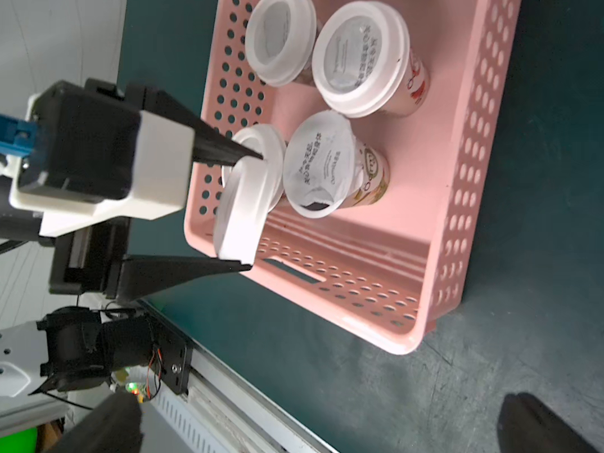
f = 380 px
1. Q: fingertip offset to the yogurt cup near [370, 74] in gripper frame?
[a] right by 3.6 centimeters; up by 4.7 centimeters; forward by 19.3 centimeters [b] left by 3.6 centimeters; up by 4.7 centimeters; forward by 19.3 centimeters [c] right by 3.6 centimeters; down by 4.7 centimeters; forward by 19.3 centimeters [d] left by 3.6 centimeters; down by 4.7 centimeters; forward by 19.3 centimeters
a
